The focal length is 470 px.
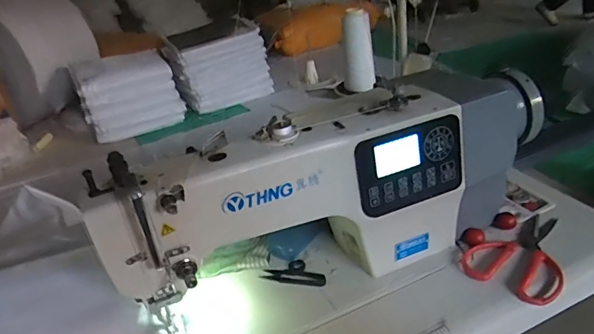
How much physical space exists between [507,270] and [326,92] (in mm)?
634

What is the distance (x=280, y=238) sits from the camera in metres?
0.720

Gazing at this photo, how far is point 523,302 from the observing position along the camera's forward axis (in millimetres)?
596

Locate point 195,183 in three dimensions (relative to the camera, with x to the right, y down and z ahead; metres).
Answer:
(-0.109, 0.018, 0.502)

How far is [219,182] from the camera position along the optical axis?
514mm

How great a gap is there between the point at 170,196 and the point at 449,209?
1.316 ft

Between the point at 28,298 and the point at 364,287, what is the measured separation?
0.443 m

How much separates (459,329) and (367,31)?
24.94 inches

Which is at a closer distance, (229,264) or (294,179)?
(294,179)

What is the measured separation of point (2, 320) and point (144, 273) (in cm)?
21.2

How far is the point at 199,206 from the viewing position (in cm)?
50.9

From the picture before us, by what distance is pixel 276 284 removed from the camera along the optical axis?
68.8 centimetres

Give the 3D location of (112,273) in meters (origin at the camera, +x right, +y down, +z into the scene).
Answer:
(-0.199, 0.114, 0.506)

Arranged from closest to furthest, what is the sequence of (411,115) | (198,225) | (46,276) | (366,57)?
(198,225) → (411,115) → (46,276) → (366,57)

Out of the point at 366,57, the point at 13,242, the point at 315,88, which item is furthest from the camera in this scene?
the point at 13,242

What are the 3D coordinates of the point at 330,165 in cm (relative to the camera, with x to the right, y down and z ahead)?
(3.9, -0.2, 55.5)

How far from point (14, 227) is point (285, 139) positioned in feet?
5.147

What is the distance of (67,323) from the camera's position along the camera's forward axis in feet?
1.950

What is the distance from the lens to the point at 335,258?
0.707 meters

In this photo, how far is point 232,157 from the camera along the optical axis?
1.781 ft

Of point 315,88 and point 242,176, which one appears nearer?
point 242,176

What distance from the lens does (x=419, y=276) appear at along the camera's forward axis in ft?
2.124
